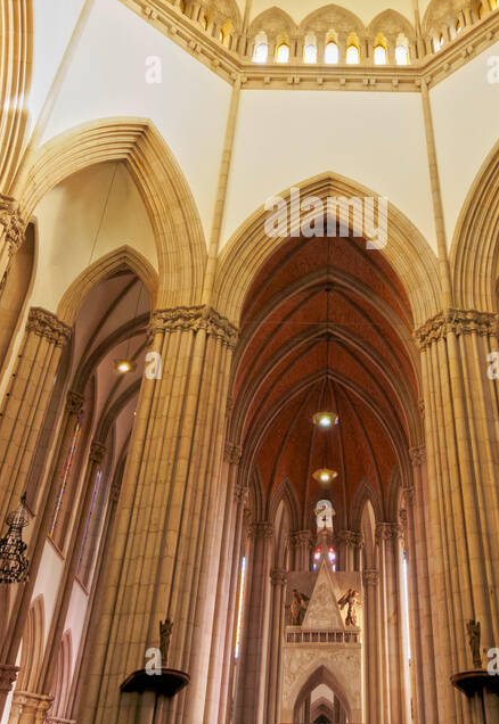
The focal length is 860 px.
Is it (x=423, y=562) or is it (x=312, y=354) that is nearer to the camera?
(x=423, y=562)

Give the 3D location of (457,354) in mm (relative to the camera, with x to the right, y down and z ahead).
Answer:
(3469, -138, 14195)

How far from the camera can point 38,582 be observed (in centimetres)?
1871

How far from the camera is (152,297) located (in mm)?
16579

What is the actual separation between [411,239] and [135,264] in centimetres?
540

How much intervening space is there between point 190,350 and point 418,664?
1112 cm

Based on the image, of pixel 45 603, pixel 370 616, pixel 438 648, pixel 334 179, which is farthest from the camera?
pixel 370 616

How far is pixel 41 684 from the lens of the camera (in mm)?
20215

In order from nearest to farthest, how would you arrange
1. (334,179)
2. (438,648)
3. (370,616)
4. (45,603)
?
(438,648), (334,179), (45,603), (370,616)

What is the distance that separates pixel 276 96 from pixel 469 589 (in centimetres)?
1030

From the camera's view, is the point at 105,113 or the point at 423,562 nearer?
the point at 105,113

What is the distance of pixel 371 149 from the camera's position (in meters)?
16.7

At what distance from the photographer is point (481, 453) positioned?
43.1 feet

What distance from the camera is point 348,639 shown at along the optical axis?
24.3 metres

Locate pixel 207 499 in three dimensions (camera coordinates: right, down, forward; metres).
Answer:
(-0.58, 1.99, 13.14)

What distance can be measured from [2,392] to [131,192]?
4749 millimetres

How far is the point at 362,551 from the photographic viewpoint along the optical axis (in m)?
28.2

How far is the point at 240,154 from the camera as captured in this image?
1665cm

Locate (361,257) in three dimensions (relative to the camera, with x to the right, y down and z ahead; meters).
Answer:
(2.73, -2.54, 20.61)

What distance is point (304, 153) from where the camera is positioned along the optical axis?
54.7 feet

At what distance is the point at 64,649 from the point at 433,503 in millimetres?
11723

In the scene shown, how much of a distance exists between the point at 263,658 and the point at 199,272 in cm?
1418

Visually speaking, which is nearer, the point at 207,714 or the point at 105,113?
the point at 105,113
